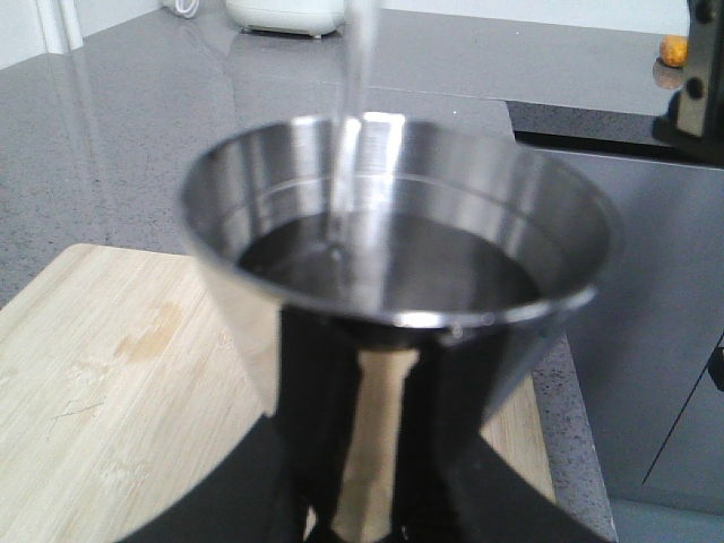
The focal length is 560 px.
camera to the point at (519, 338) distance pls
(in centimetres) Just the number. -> 6.6
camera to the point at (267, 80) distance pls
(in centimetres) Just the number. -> 73.9
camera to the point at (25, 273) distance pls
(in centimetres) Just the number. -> 35.7
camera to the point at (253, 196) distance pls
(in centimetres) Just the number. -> 10.9
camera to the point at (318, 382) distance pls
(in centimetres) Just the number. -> 6.6
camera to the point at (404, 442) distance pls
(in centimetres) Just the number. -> 7.1
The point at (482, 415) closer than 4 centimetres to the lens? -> No.
